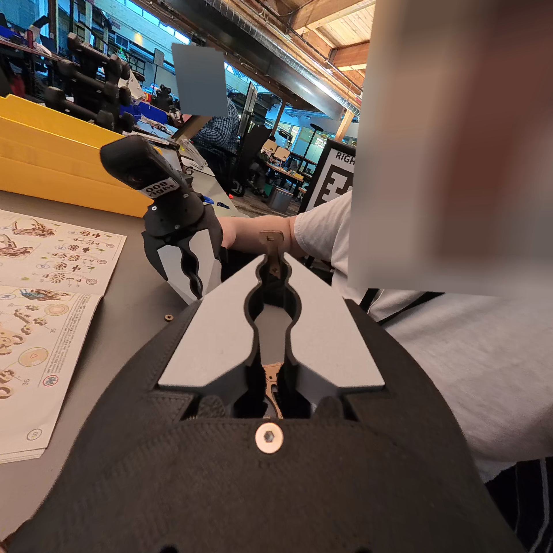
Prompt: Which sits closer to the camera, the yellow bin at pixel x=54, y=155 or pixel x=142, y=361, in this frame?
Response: Pixel x=142, y=361

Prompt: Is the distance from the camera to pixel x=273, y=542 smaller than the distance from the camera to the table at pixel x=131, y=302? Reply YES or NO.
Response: YES

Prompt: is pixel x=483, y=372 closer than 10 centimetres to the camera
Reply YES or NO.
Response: NO

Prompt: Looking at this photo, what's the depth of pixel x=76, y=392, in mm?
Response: 168 millimetres

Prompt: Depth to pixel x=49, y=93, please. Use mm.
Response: 728 millimetres

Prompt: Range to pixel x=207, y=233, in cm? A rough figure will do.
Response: 26 centimetres

